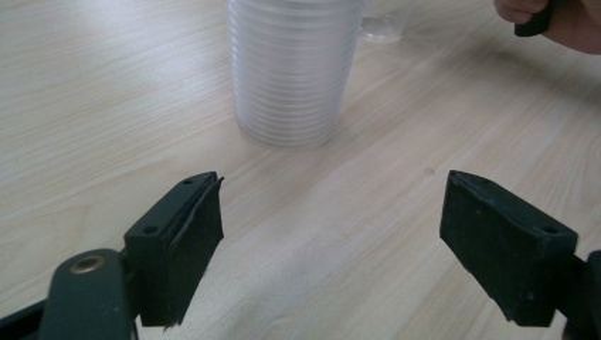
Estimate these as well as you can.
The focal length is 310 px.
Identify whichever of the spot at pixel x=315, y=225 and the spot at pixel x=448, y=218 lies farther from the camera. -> The spot at pixel x=315, y=225
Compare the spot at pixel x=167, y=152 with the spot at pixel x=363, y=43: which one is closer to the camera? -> The spot at pixel x=167, y=152
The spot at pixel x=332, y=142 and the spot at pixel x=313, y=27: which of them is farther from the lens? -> The spot at pixel x=332, y=142
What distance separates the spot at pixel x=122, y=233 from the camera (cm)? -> 15.4 cm
